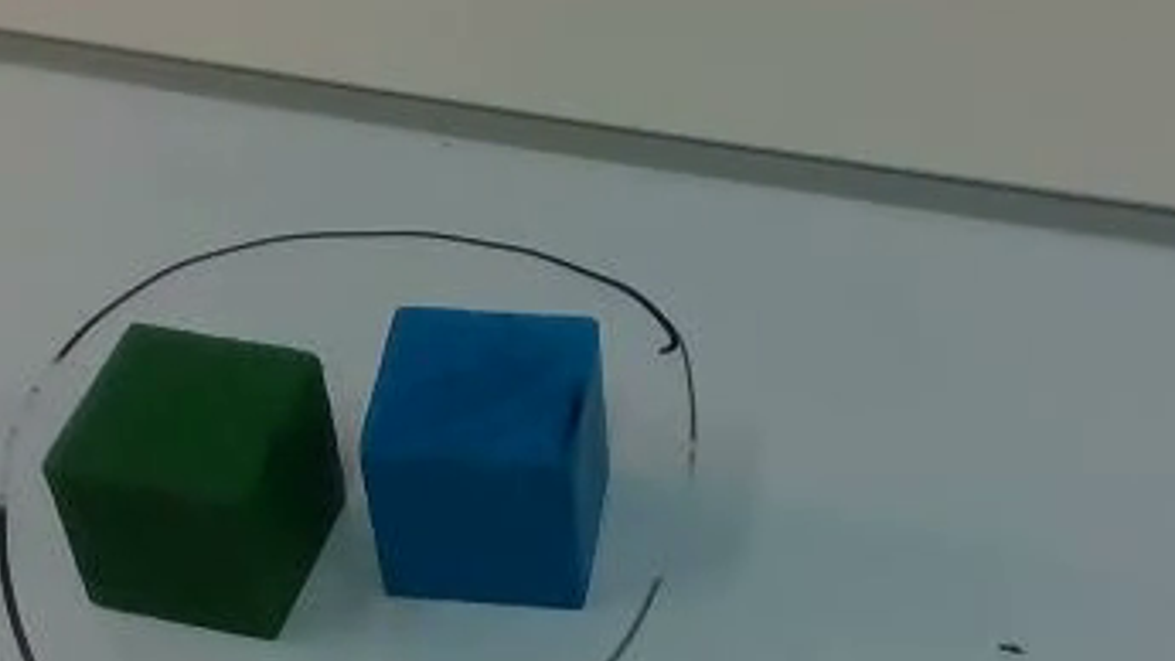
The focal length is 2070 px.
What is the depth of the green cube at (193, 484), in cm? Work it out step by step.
True size ≈ 6.6 cm
Edges: (168, 618), (220, 340)
Apparent size = sqrt((220 - 168)^2 + (618 - 340)^2) = 283 px
Depth = focal length * true size / apparent size = 2070 * 6.6 / 283 = 48.3 cm
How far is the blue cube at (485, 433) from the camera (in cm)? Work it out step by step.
True size ≈ 6.7 cm
Edges: (477, 601), (492, 312)
Apparent size = sqrt((492 - 477)^2 + (601 - 312)^2) = 289 px
Depth = focal length * true size / apparent size = 2070 * 6.7 / 289 = 48.0 cm
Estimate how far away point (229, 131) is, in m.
0.626
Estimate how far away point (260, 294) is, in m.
0.576
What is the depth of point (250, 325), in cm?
56.7
